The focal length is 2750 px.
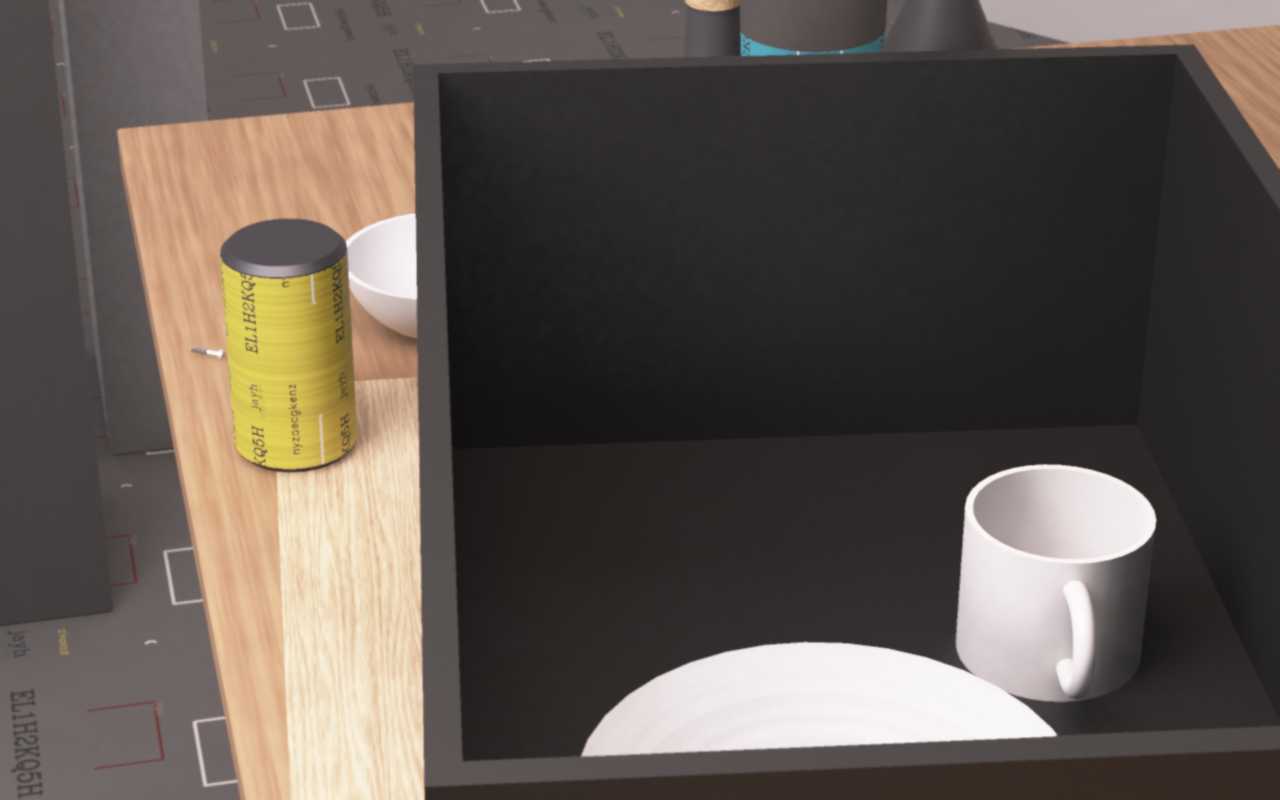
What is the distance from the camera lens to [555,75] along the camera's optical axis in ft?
4.527

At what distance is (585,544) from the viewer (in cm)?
139.5

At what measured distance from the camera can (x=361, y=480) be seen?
1.456 metres

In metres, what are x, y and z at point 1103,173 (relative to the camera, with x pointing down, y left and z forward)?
(-0.118, -0.241, 1.430)

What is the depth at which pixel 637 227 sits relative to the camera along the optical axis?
142.4 centimetres

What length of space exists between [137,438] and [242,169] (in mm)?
1352

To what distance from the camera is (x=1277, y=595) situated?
126.0 centimetres

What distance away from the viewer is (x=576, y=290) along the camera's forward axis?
143.9 centimetres

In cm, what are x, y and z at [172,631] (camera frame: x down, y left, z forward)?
(23.6, 47.7, 280.6)

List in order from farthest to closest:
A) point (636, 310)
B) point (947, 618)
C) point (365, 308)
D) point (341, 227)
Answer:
point (341, 227) → point (365, 308) → point (636, 310) → point (947, 618)

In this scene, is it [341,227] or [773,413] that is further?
[341,227]

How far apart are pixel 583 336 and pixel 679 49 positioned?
2798mm

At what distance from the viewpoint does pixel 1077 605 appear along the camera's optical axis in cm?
122.8

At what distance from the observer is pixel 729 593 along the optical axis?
4.449ft

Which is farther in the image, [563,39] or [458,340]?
[563,39]

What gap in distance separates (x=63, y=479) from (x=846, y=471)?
1458 millimetres

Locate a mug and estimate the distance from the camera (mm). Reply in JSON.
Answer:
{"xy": [1053, 602], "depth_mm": 1251}

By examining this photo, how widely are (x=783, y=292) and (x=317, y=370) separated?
0.248m
